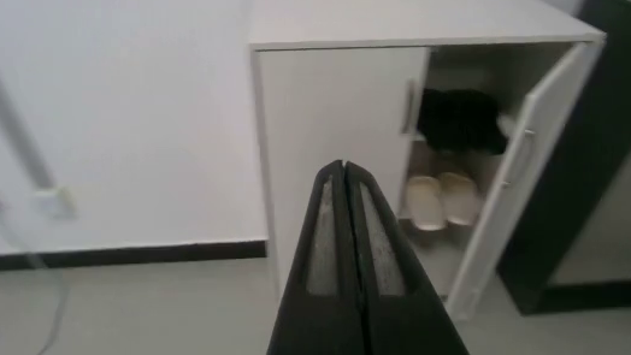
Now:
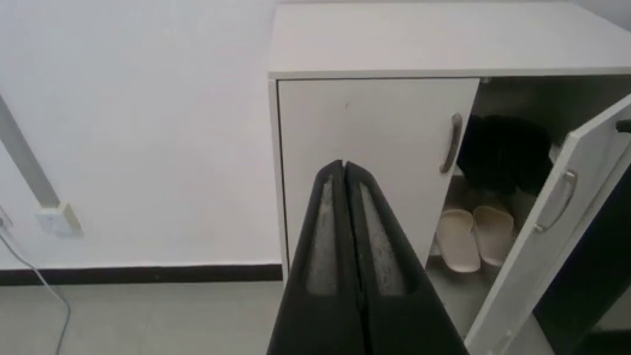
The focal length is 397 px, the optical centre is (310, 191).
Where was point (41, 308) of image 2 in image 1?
[37, 290]
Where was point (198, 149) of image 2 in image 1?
[185, 129]
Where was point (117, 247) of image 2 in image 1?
[110, 228]
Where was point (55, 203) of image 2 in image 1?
[50, 186]
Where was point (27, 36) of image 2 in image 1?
[24, 24]
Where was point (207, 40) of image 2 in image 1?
[192, 25]
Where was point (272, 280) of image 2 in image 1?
[257, 257]
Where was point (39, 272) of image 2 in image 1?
[34, 256]
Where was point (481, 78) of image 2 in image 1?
[432, 47]
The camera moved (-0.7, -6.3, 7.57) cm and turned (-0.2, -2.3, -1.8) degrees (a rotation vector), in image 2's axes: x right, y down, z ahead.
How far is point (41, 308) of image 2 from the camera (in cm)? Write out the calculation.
In image 1: (37, 290)
Lens distortion: small
Corrected for the turn = (37, 290) rotated by (0.2, 2.3, 1.8) degrees = (57, 278)
Parallax in y = 278 − 308 = -30 px
Pixels from centre = 278 − 191 = 87 px
Depth = (focal length × move down − pixels from centre × move ahead) / parallax = (397 × (-6.3) − 87 × 7.57) / (-30) = (-2501.1 − 658.59) / (-30) = -3159.69 / (-30) = 105.3 cm
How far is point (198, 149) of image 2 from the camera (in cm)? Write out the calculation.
In image 1: (185, 129)
Lens distortion: small
Corrected for the turn = (185, 129) rotated by (0.2, 2.3, 1.8) degrees = (204, 125)
Parallax in y = 125 − 149 = -24 px
Pixels from centre = 125 − 191 = -66 px
Depth = (focal length × move down − pixels from centre × move ahead) / parallax = (397 × (-6.3) − (-66) × 7.57) / (-24) = (-2501.1 − (-499.62)) / (-24) = -2001.48 / (-24) = 83.4 cm
